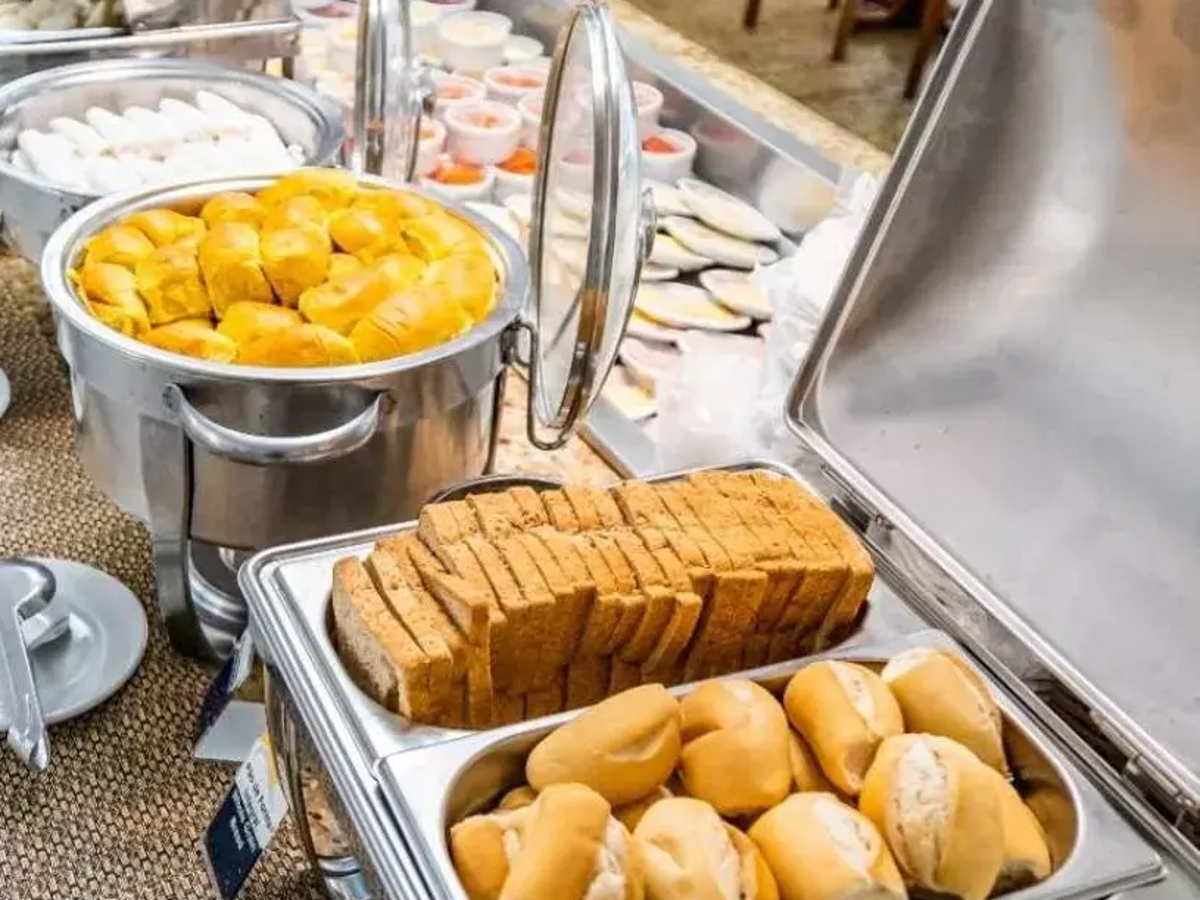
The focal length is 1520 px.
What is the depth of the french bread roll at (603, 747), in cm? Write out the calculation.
Opposite edges: (526, 783), (681, 711)
Physical span ≈ 7.0 cm
Apparent span = √((681 − 526)² + (783 − 711)²) = 171 px
Depth = focal length × physical span / apparent span = 1520 × 7.0 / 171 = 62.2 cm
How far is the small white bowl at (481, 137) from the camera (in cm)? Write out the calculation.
Opposite edges: (444, 132), (520, 132)
Physical span ≈ 8.1 cm
Apparent span = 520 − 444 = 76 px
Depth = focal length × physical span / apparent span = 1520 × 8.1 / 76 = 162.0 cm
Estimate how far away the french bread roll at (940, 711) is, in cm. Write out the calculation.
Opposite edges: (890, 660), (1008, 773)
Physical span ≈ 7.2 cm
Apparent span = √((1008 − 890)² + (773 − 660)²) = 163 px
Depth = focal length × physical span / apparent span = 1520 × 7.2 / 163 = 67.1 cm
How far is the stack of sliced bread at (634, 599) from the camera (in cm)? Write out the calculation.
Opposite edges: (335, 647), (855, 535)
Physical span ≈ 24.6 cm
Apparent span = √((855 − 335)² + (647 − 535)²) = 532 px
Depth = focal length × physical span / apparent span = 1520 × 24.6 / 532 = 70.3 cm
